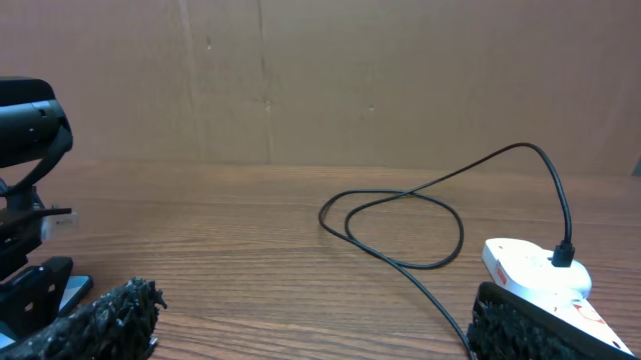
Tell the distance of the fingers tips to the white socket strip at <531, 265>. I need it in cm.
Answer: 28.0
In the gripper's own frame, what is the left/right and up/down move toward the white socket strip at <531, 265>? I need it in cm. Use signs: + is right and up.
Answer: (19.3, -12.2)
